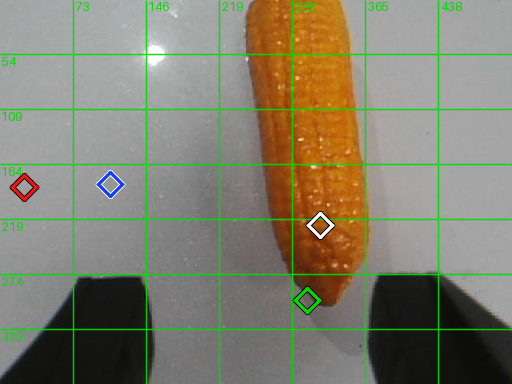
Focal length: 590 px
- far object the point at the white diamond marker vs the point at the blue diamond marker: point at the blue diamond marker
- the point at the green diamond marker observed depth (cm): 24.4
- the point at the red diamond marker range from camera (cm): 26.7
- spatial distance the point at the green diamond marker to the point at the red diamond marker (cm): 13.6
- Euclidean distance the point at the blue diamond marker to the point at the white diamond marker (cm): 10.6
